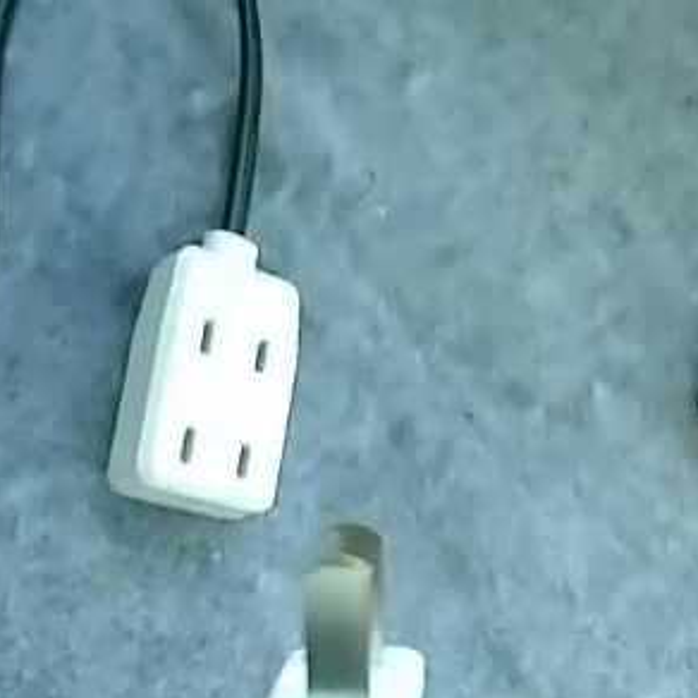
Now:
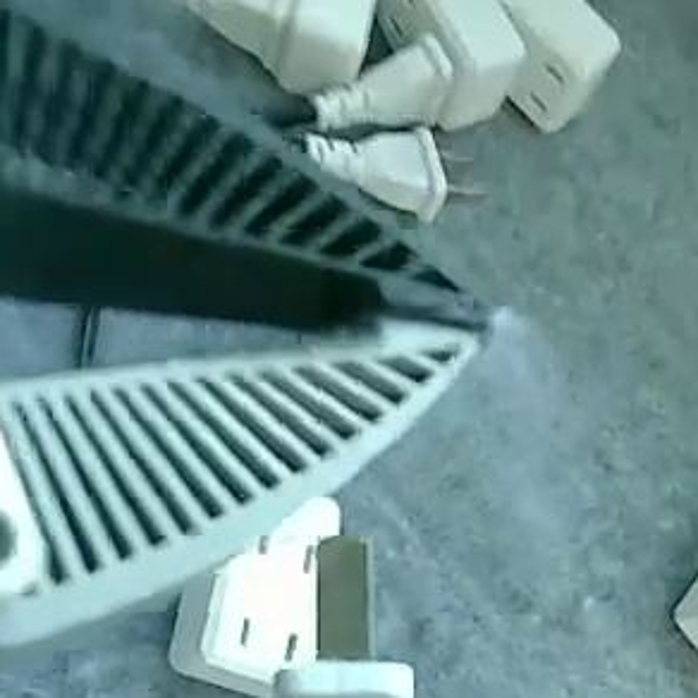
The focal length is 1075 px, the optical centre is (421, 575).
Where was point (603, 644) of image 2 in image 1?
[618, 439]
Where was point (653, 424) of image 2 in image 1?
[682, 170]
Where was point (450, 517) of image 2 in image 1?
[435, 297]
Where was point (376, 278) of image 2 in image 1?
moved
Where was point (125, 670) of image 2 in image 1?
[59, 492]
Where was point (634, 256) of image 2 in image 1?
out of view
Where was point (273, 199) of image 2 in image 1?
moved
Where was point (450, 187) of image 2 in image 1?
out of view
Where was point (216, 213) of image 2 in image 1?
moved
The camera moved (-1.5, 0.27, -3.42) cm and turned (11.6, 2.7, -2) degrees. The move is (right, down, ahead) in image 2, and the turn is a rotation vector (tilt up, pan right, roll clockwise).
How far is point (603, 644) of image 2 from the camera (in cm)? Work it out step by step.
Match in image 1: (618, 439)
Lens distortion: small
With the camera's turn undone = (618, 439) rotated by (-11.6, -2.7, 2) degrees = (566, 664)
Shift in x = 566 - 603 = -37 px
Pixels from centre = 566 - 421 = 145 px
Depth = (focal length * move right - pixels from centre * move ahead) / shift = (1075 * (-1.5) - 145 * (-3.42)) / (-37) = (-1612.5 - (-495.9)) / (-37) = -1116.6 / (-37) = 30.2 cm
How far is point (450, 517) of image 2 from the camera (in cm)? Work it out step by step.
Match in image 1: (435, 297)
Lens distortion: small
With the camera's turn undone = (435, 297) rotated by (-11.6, -2.7, 2) degrees = (390, 520)
Shift in x = 390 - 450 = -60 px
Pixels from centre = 390 - 421 = -31 px
Depth = (focal length * move right - pixels from centre * move ahead) / shift = (1075 * (-1.5) - (-31) * (-3.42)) / (-60) = (-1612.5 - 106.02) / (-60) = -1718.52 / (-60) = 28.6 cm
